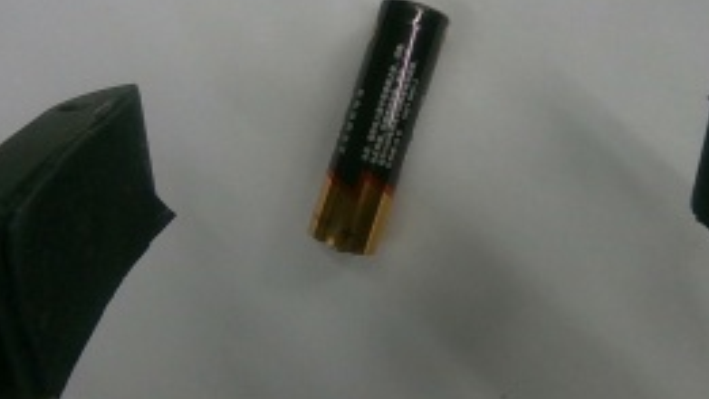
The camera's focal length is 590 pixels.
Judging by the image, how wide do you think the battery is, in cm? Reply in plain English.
The battery has a width of 1.4 cm.

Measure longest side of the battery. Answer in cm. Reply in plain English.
End to end, the battery spans about 4.9 cm.

